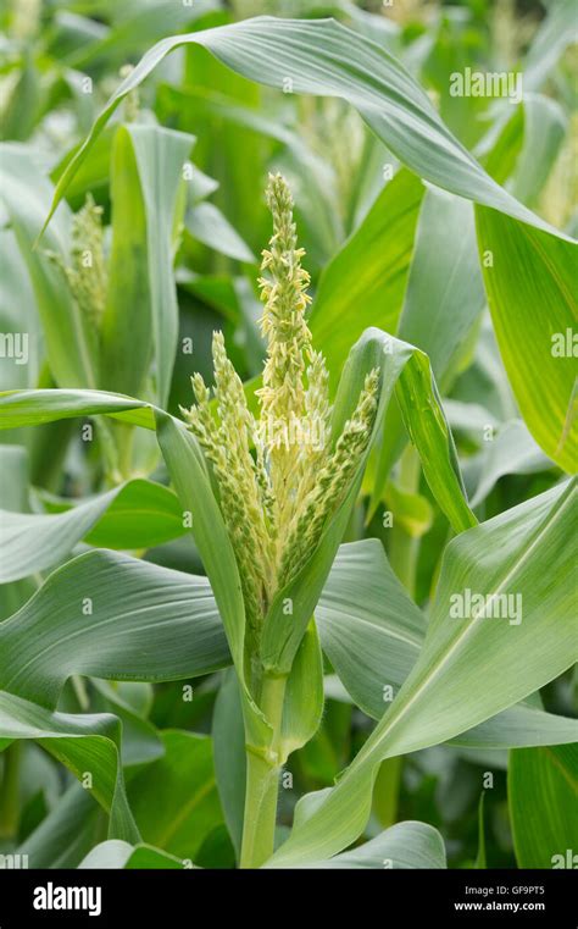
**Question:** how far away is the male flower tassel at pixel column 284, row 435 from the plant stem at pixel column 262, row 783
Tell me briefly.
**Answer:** Roughly 20.3 cm in a straight line.

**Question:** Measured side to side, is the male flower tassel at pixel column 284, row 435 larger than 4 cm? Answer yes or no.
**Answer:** yes

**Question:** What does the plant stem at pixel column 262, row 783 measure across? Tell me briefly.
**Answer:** Somewhere near 1.7 cm.

